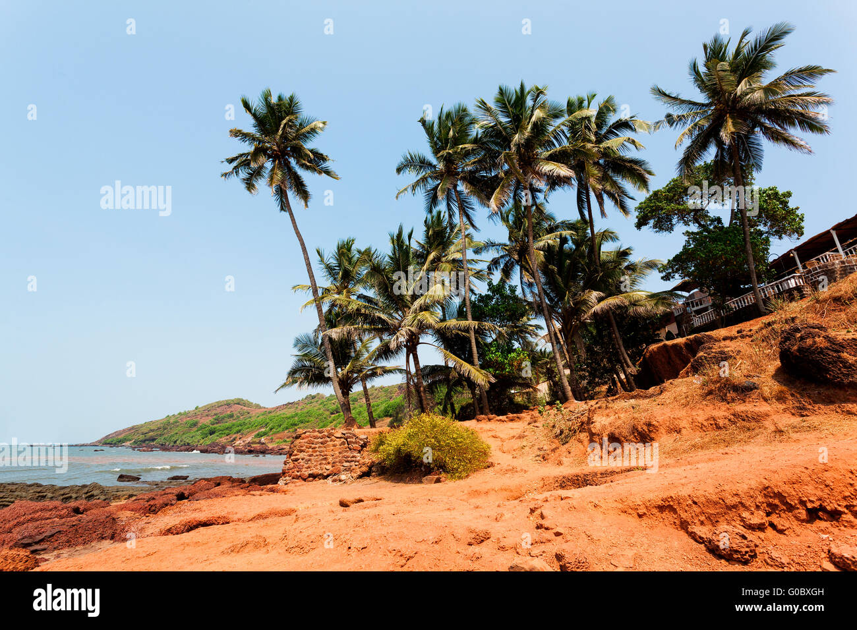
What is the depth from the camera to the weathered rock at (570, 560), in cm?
440.2
